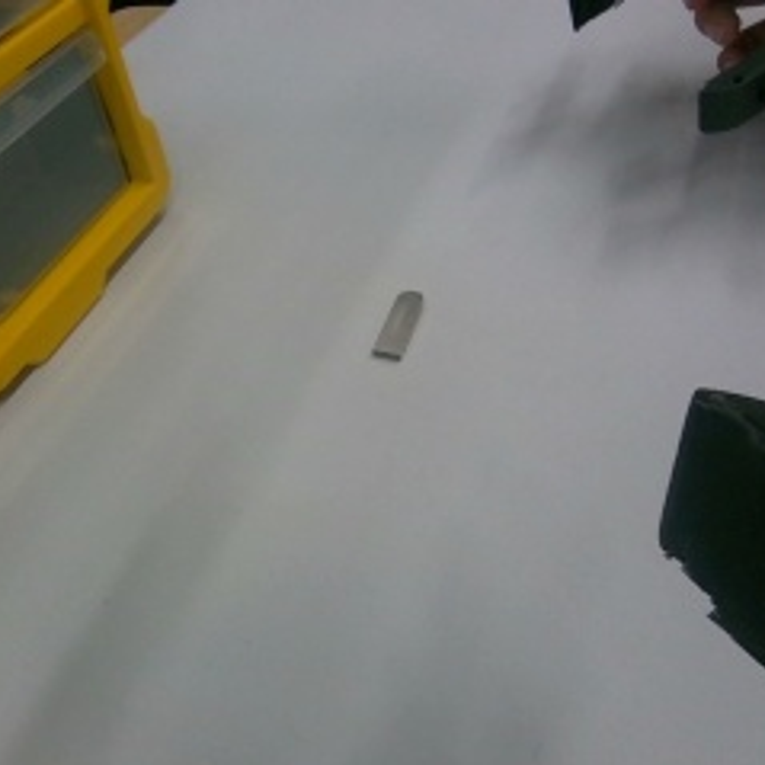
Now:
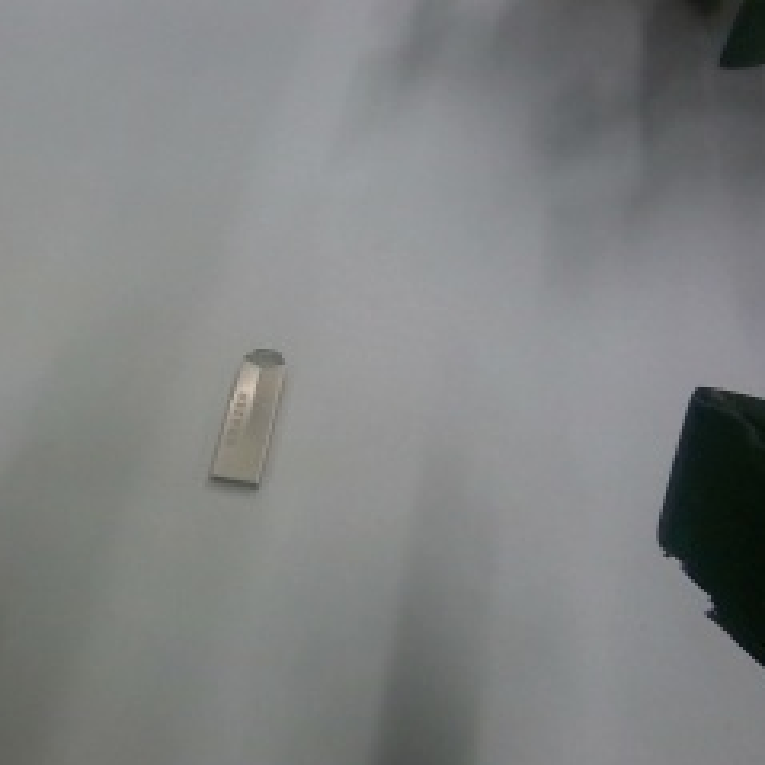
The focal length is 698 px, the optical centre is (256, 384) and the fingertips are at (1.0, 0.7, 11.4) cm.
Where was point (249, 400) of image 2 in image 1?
[400, 318]
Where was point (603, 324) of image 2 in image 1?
[633, 295]
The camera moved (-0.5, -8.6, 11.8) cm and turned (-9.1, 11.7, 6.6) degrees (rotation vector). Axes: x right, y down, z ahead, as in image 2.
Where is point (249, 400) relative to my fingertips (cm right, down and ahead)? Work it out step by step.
Same point in image 1: (400, 318)
Lens distortion: small
With the camera's turn undone = (400, 318) rotated by (9.1, -11.7, -6.6) degrees = (243, 198)
Disparity in y = 198 − 400 = -202 px
Pixels from centre = 198 − 384 = -186 px
Depth = (focal length × move down − pixels from centre × move ahead) / disparity = (698 × (-8.6) − (-186) × 11.8) / (-202) = (-6002.8 − (-2194.8)) / (-202) = -3808 / (-202) = 18.9 cm
Right of the camera = (x − centre x) × depth / focal length = (249 − 256) × 18.9 / 698 = -0.2 cm
Down from the camera = (y − centre y) × depth / focal length = (400 − 384) × 18.9 / 698 = 0.4 cm
From the fingertips = (right, down, depth) − fingertips = (-0.2, 0.4, 18.9) − (1.0, 0.7, 11.4) = (-1.2, -0.3, 7.5) cm
Between the fingers? no
